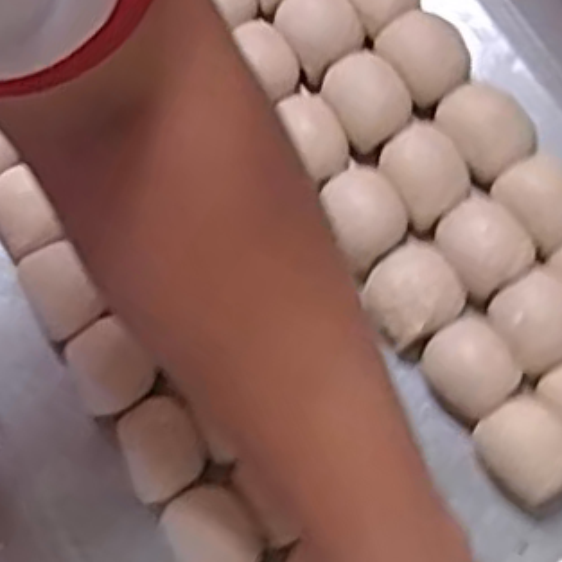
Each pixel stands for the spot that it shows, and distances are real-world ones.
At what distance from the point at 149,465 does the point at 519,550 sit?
6.94 inches

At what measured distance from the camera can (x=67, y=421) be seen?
491mm

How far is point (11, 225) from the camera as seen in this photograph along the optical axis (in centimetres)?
50.8

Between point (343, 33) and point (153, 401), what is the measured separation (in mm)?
207

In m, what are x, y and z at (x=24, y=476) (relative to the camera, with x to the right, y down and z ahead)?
(-0.122, 0.093, 0.489)

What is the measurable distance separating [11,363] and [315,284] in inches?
8.26

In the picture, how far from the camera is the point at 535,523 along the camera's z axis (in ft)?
1.583

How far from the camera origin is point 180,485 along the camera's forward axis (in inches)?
18.62

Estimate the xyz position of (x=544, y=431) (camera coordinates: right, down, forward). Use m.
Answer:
(0.120, 0.068, 0.470)

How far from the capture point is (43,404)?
1.624 feet

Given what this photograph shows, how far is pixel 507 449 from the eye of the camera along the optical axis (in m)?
0.476

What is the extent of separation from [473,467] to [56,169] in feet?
0.817

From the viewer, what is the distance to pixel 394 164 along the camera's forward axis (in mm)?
510

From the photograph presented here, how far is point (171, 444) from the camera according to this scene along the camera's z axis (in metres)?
0.477

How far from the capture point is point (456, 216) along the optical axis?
0.499 meters

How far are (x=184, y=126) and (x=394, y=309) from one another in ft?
0.618

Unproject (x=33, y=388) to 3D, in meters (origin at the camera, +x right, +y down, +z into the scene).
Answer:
(-0.120, 0.052, 0.497)

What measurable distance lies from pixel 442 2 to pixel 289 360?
0.865ft
